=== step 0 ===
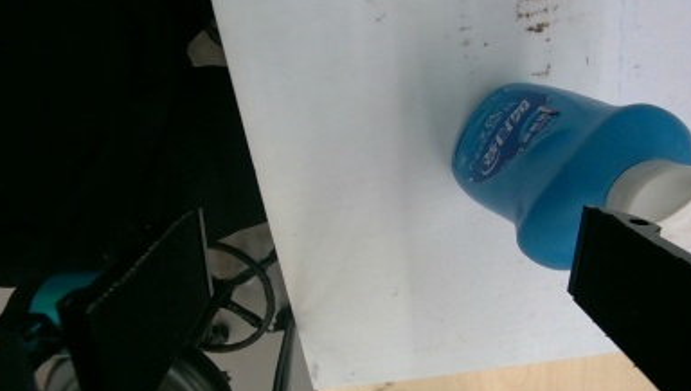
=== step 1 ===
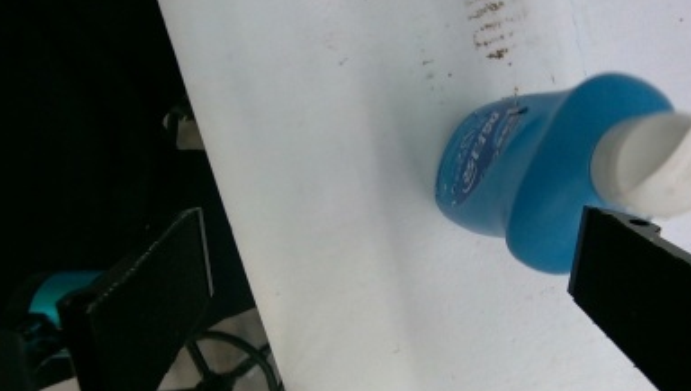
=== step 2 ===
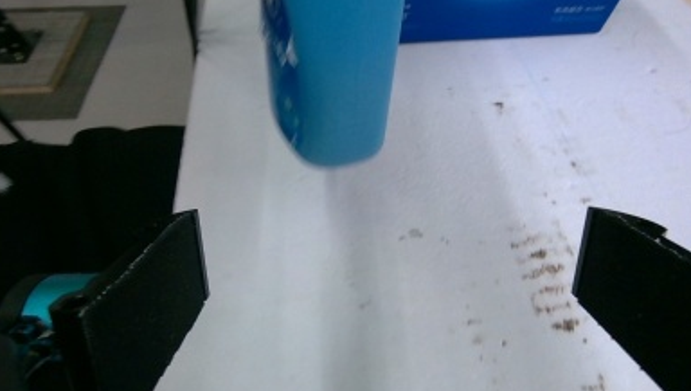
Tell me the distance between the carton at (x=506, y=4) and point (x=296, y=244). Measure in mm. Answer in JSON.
{"estimate_mm": 279}
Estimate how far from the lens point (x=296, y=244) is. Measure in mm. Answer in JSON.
{"estimate_mm": 257}
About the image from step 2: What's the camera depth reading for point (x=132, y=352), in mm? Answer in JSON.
{"estimate_mm": 68}
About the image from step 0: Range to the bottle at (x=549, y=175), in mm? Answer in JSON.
{"estimate_mm": 175}
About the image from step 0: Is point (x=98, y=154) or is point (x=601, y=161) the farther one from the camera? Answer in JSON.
{"estimate": "point (x=98, y=154)"}
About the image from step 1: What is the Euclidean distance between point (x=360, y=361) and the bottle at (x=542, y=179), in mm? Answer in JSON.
{"estimate_mm": 232}
